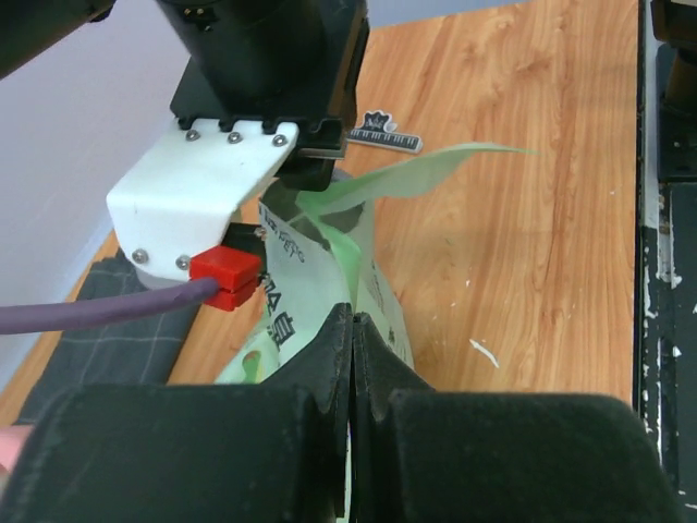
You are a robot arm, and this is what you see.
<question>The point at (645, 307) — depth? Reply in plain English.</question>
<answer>The point at (645, 307) has a depth from the camera of 34.2 centimeters.</answer>
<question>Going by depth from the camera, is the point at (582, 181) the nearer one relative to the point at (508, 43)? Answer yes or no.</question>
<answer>Yes.</answer>
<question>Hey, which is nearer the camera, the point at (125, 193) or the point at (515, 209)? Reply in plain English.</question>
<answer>Comparing the point at (125, 193) with the point at (515, 209), the nearer to the camera is the point at (125, 193).</answer>
